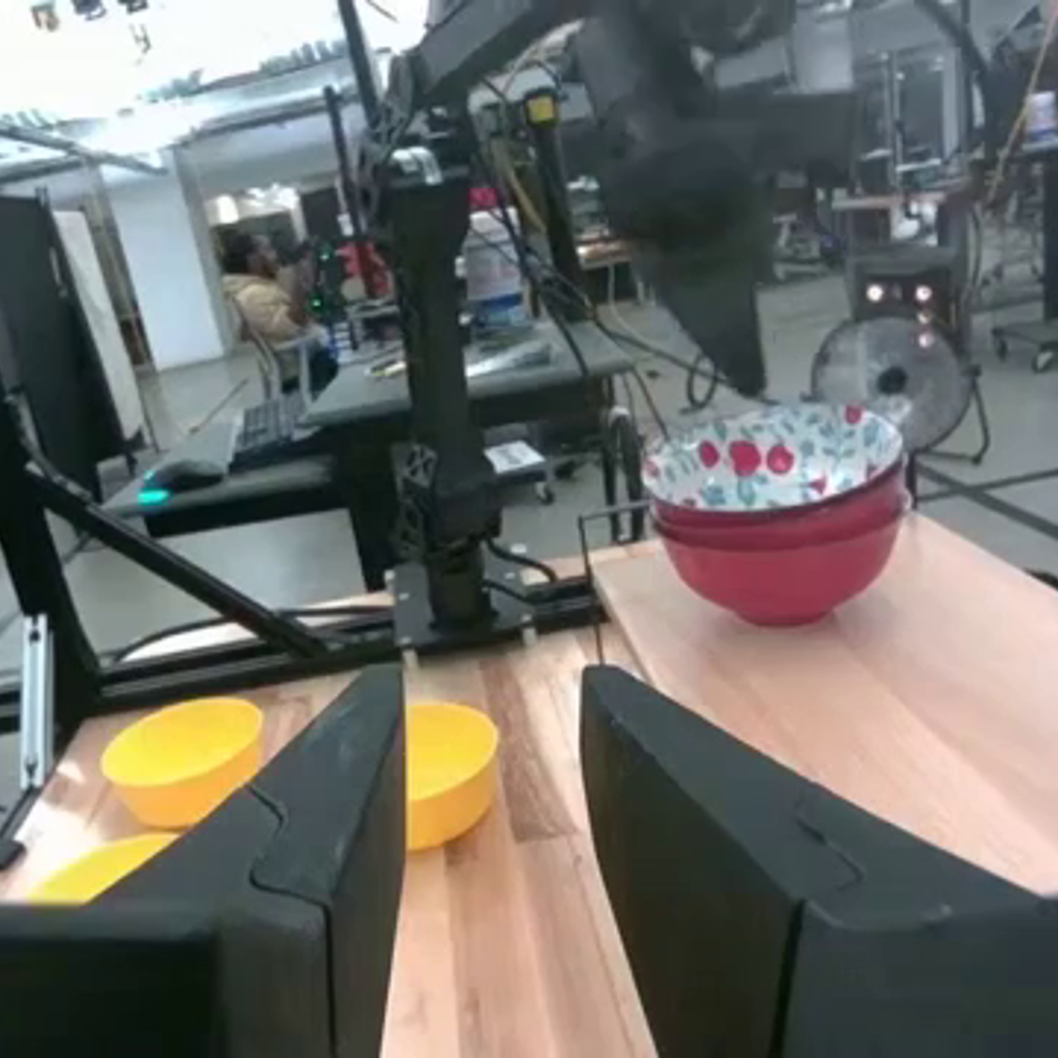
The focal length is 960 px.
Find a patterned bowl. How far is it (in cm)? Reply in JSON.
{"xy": [786, 456], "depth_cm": 50.0}
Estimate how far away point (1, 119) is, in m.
4.66
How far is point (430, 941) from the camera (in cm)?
51.8
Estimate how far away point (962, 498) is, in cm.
317.0
